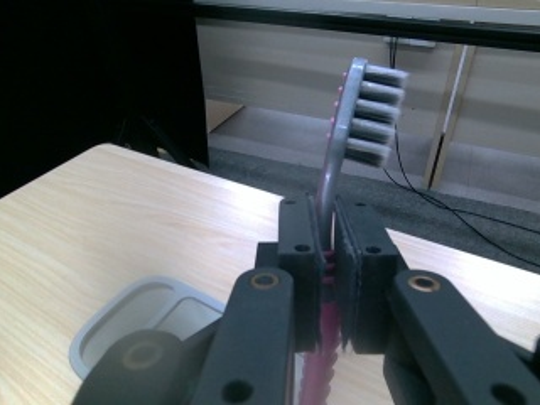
Q: Which is nearer in depth, the spot at [446, 201] or the spot at [333, 171]? Answer in JSON.
A: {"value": "spot at [333, 171]"}
Q: the spot at [407, 132] further than 70 centimeters from cam
Answer in JSON.
A: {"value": true}
Q: What's the depth to the spot at [237, 31], in cm? Answer in JSON.
A: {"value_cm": 156.1}
Q: How far is the spot at [134, 223] to the spot at [424, 313], in cm? Answer in JSON.
A: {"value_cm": 47.3}
Q: What distance is the spot at [134, 223] from the camera at, in cm? Answer in JSON.
A: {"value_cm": 48.8}
Q: how far away is the spot at [318, 274] from the camera in this shot
(Unit: cm) Answer in JSON.
A: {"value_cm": 8.0}
Q: I'd like the distance from the camera to the spot at [424, 313]. (Unit: cm) Answer in JSON.
A: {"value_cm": 6.0}
